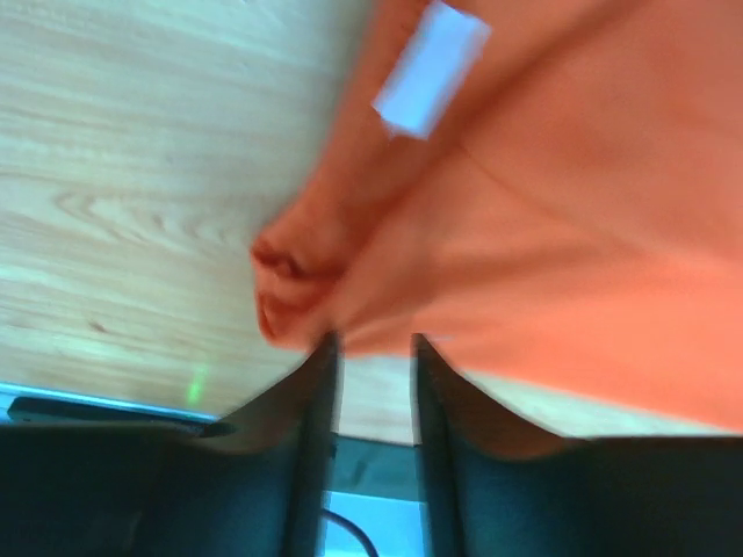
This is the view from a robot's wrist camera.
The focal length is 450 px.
<question>Could you estimate how far the white label is from the gripper's fingertips in each direction? Please give signed x, y, z in inches, where the axes are x right, y down, z forward.</question>
<answer>0.6, -2.7, -2.2</answer>
